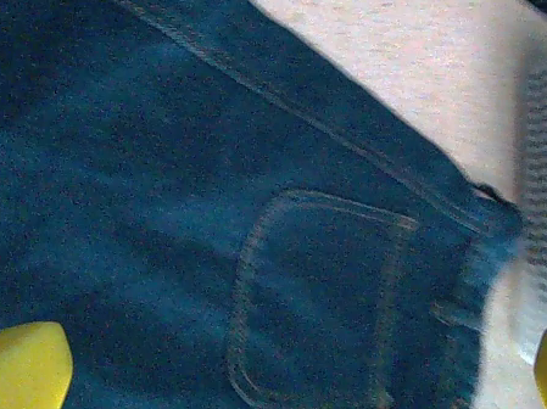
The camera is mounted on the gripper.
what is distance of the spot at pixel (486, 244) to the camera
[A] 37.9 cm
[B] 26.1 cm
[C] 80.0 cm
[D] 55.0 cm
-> A
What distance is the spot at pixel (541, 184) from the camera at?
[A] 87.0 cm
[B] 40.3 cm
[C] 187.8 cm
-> B
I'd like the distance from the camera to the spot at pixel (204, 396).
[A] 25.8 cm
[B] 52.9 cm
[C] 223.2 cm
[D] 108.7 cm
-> A
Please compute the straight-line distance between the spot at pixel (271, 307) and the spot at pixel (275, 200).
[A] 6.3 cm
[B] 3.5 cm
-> A
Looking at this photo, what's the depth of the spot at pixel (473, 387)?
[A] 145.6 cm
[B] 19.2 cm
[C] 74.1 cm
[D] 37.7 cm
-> D
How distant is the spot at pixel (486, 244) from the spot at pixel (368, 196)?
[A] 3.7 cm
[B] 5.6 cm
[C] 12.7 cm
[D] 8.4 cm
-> C
